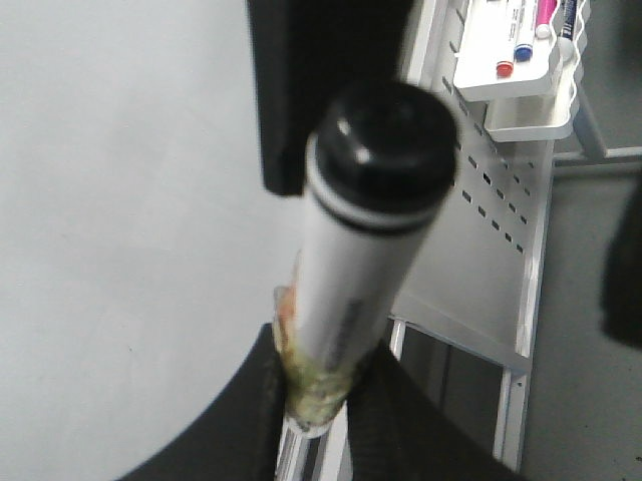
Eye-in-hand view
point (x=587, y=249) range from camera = 0.981m
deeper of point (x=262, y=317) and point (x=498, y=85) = Point (x=498, y=85)
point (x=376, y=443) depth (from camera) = 0.075m
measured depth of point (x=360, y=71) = 0.075m
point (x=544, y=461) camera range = 0.819m
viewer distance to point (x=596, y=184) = 1.019m
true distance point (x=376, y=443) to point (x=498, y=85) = 0.446m
